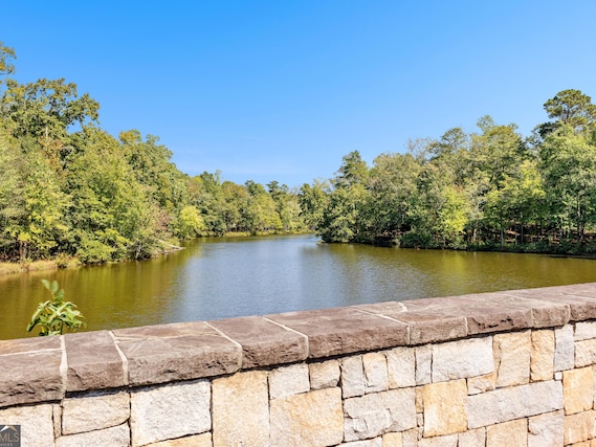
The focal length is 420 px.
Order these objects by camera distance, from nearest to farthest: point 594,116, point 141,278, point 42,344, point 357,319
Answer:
point 42,344, point 357,319, point 141,278, point 594,116

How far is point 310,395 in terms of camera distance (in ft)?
6.10

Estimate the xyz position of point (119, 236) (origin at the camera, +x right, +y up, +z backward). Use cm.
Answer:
(-1225, -87, -2873)

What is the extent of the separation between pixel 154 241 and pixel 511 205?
2907cm

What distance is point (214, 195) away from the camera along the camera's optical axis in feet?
246

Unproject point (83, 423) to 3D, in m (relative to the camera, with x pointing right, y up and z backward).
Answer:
(-0.76, -0.70, -1.47)

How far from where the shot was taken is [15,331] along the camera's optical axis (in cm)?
1097

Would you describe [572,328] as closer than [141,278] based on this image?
Yes

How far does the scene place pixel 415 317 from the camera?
215 centimetres

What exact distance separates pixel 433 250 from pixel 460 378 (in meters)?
38.1

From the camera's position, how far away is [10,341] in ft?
5.50

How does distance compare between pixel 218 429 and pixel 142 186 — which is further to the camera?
pixel 142 186

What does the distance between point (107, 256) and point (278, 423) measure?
28.2m

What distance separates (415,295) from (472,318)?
13748 mm

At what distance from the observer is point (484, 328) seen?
2.20 m

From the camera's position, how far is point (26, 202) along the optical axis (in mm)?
23134

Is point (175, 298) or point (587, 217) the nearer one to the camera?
point (175, 298)

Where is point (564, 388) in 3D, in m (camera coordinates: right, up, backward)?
(1.51, -0.94, -2.43)

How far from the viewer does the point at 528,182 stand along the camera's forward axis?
113ft

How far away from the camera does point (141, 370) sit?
4.97ft

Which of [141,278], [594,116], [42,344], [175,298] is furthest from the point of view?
[594,116]

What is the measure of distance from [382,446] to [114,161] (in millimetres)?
32001

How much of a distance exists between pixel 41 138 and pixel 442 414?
1565 inches
